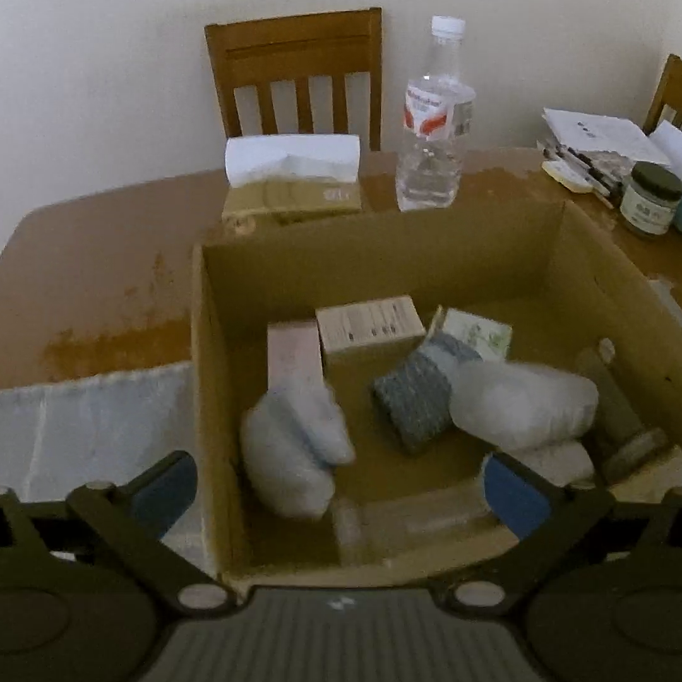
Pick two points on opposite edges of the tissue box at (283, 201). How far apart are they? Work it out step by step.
True size ≈ 13.3 cm
Opposite edges: (221, 214), (360, 187)
Apparent size = √((360 - 221)² + (214 - 187)²) = 142 px
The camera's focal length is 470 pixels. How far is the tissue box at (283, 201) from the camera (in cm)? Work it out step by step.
Distance = focal length · true size / apparent size = 470 · 13.3 / 142 = 44.0 cm
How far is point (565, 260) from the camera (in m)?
0.354
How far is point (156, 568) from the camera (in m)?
0.065
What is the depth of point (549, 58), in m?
0.995
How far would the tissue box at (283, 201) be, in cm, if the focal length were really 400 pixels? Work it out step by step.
Distance = focal length · true size / apparent size = 400 · 13.3 / 142 = 37.5 cm
